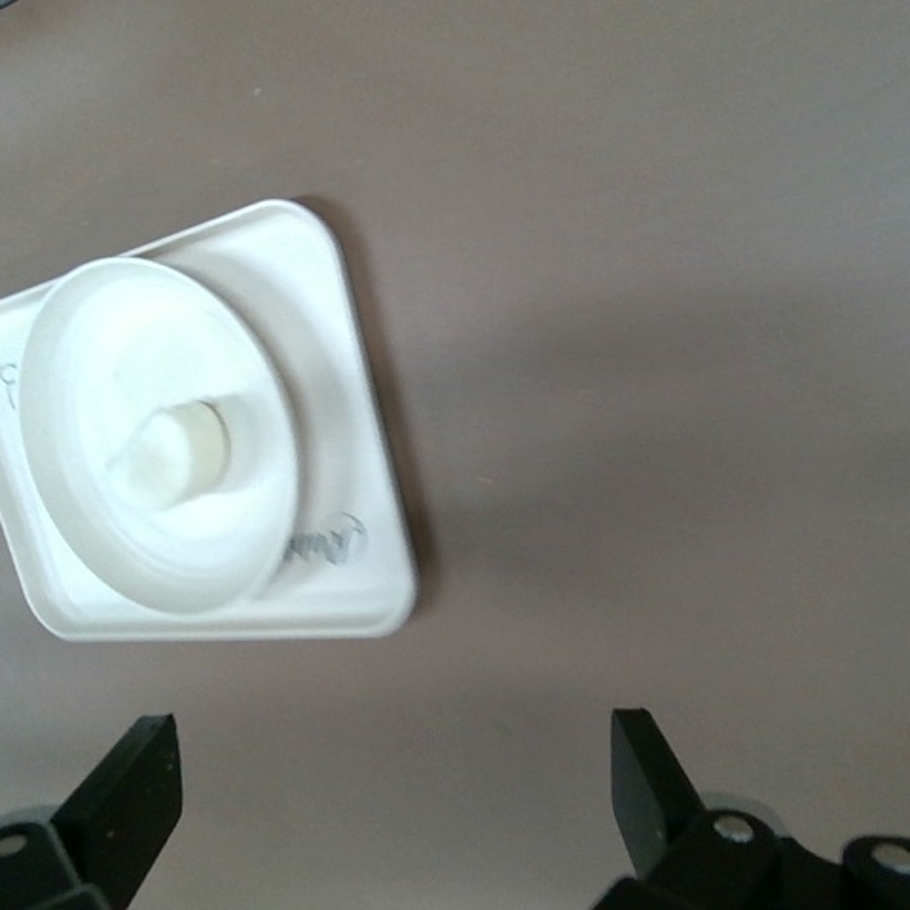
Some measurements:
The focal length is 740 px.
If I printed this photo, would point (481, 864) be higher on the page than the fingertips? no
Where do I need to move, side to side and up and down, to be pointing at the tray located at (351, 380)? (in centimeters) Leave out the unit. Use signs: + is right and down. (-3.2, -7.5)
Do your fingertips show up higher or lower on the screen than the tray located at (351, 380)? lower
